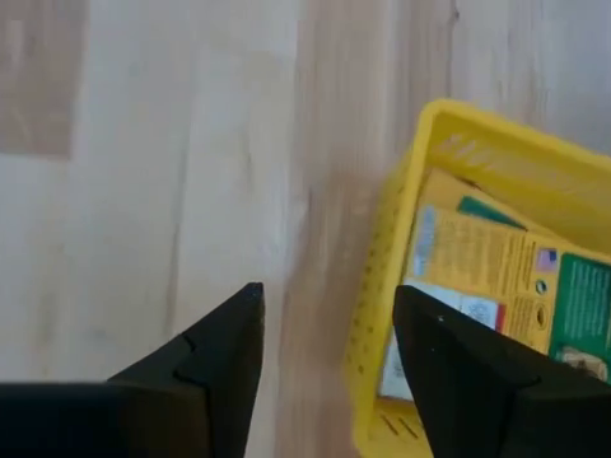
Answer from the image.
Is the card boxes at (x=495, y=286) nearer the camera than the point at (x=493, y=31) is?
yes
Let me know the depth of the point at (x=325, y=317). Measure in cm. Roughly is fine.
That's 18 centimeters.
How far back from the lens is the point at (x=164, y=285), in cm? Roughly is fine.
Somewhere near 16 centimeters.
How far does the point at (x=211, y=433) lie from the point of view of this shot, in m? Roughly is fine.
Roughly 0.06 meters from the viewpoint.
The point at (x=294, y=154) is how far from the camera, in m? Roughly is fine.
Approximately 0.18 meters.
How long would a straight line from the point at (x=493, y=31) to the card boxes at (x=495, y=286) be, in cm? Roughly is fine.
My estimate is 13 centimeters.
